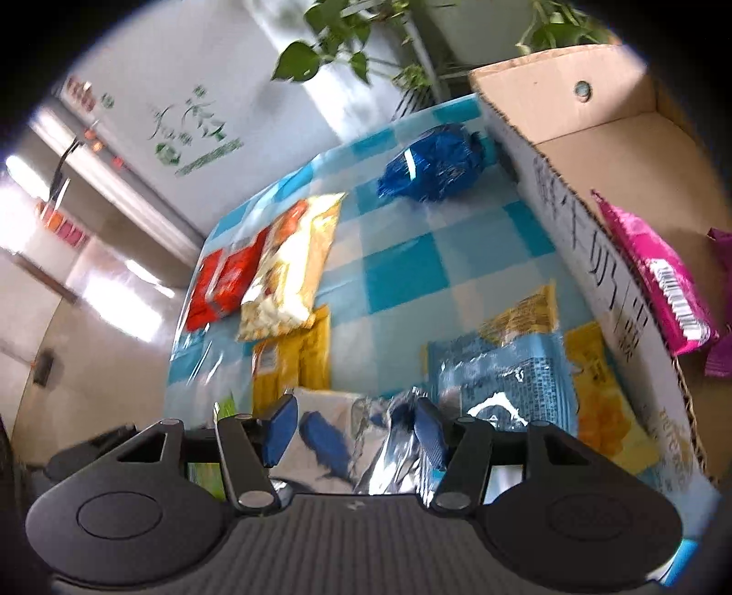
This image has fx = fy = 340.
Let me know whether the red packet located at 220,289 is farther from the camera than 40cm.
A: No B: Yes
A
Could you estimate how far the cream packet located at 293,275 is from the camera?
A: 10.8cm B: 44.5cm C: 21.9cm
C
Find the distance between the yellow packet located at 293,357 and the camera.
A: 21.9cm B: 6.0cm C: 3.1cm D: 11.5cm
A
